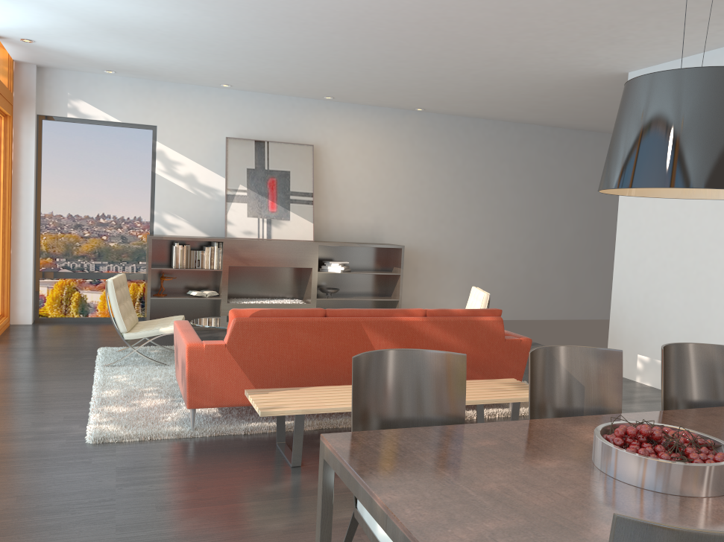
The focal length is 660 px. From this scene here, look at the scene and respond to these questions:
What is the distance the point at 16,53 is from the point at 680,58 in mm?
6977

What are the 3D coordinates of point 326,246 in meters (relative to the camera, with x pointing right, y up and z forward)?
(-0.51, 0.35, 9.34)

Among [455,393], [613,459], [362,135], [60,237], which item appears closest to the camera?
[613,459]

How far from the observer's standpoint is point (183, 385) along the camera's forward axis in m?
4.46

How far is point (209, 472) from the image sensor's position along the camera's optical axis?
12.3 feet

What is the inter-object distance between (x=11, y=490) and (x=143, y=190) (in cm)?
579

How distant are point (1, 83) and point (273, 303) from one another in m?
3.95

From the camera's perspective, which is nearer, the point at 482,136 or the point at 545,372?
the point at 545,372

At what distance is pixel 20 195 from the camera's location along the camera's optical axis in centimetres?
798

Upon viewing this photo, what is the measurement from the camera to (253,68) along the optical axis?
7.50 meters

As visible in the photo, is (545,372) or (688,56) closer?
(545,372)

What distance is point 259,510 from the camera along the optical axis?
130 inches

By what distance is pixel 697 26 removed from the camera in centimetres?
523

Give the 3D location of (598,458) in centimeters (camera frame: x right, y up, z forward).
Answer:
(76, -60, 212)

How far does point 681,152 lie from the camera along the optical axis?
1.85 metres

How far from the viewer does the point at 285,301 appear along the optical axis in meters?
8.67

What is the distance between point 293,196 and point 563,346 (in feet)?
21.4

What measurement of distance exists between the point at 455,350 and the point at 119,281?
130 inches

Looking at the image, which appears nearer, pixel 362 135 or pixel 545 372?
pixel 545 372

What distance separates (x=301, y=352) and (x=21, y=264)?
521cm

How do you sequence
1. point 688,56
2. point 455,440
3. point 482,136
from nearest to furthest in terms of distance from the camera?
1. point 455,440
2. point 688,56
3. point 482,136

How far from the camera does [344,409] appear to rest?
394cm

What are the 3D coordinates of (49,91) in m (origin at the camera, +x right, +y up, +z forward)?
(-3.83, 2.20, 8.10)
